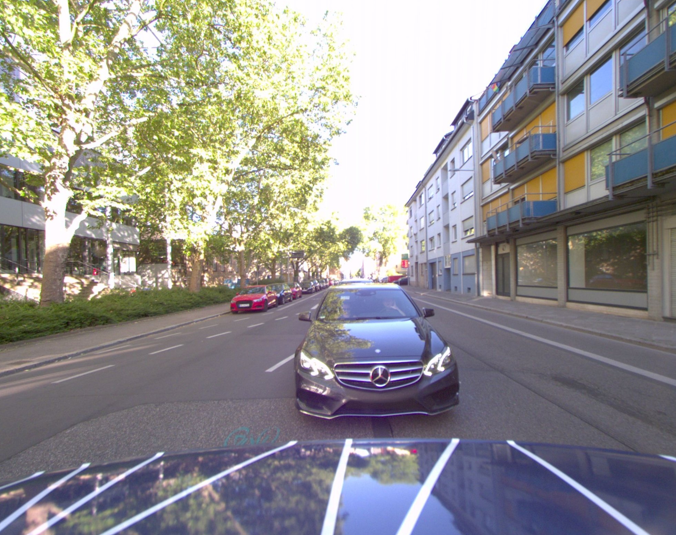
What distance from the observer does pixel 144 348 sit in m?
8.81

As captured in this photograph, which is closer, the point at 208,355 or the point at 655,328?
the point at 208,355

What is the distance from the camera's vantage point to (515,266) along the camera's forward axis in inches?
649

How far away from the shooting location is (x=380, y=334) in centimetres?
407

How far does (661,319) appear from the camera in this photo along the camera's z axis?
843 centimetres

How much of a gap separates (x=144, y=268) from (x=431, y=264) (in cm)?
3626

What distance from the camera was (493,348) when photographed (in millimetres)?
7171

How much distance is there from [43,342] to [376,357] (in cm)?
1049

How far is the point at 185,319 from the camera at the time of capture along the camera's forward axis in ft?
47.7

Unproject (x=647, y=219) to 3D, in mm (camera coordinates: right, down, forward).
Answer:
(9171, -1392, 8995)

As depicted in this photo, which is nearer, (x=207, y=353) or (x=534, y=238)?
(x=207, y=353)

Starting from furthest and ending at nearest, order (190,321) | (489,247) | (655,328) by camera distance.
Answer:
(489,247) → (190,321) → (655,328)

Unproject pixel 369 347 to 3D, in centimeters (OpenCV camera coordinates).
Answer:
(37, 92, 355)

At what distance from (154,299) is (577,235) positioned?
18795 millimetres

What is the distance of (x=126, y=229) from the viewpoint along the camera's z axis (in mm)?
31002

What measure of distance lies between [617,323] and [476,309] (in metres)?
6.77

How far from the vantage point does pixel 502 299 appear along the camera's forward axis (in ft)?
59.2

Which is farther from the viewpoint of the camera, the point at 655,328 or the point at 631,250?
the point at 631,250

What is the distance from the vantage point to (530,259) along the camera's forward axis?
53.8ft

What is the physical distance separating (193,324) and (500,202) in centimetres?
1749

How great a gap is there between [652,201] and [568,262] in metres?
4.15

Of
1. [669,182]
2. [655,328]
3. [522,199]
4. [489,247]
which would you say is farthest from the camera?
[489,247]

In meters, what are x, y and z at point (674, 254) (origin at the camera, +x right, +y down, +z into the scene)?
(9.19, -0.34, 8.24)
